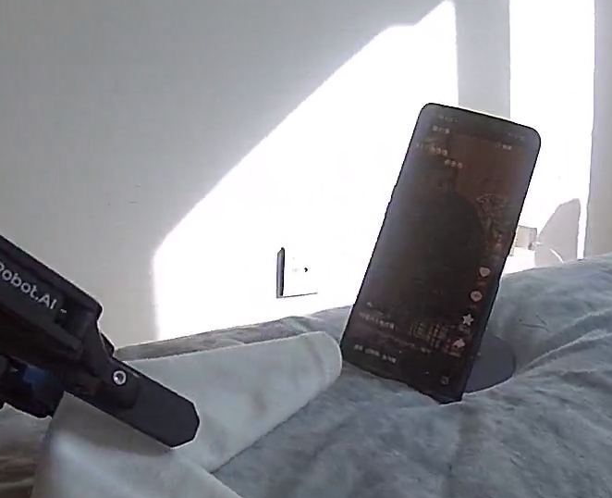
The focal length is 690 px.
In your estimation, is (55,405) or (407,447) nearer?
(55,405)

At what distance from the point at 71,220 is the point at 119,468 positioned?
2.600 ft

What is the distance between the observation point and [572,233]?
158.4 cm

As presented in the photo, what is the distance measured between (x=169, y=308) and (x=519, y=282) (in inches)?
26.28

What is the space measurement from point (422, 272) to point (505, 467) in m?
0.137

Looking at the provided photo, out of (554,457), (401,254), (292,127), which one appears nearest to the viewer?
(554,457)

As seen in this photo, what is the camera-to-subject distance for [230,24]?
1023 millimetres

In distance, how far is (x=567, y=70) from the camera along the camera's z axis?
1.469m

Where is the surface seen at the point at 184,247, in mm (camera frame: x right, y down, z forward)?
(-187, -4, 1058)

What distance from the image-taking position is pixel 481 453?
29.1 centimetres

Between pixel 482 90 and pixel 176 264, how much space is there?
27.93 inches

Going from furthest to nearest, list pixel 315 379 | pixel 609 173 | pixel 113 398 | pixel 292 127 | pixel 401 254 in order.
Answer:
pixel 609 173, pixel 292 127, pixel 401 254, pixel 315 379, pixel 113 398

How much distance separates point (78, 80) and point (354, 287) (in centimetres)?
61.4

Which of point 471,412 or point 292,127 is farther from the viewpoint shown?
point 292,127

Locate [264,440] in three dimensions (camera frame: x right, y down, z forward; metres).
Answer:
(-0.018, 0.084, 0.297)

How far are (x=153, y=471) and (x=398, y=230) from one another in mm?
226

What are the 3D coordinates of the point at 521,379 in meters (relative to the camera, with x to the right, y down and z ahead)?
(0.126, 0.071, 0.380)

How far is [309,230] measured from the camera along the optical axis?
46.27 inches

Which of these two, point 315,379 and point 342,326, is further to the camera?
point 342,326

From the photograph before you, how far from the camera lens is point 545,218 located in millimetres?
1518

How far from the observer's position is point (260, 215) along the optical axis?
111.8 centimetres

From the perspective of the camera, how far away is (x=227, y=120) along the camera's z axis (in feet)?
3.463

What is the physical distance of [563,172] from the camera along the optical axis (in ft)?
5.004
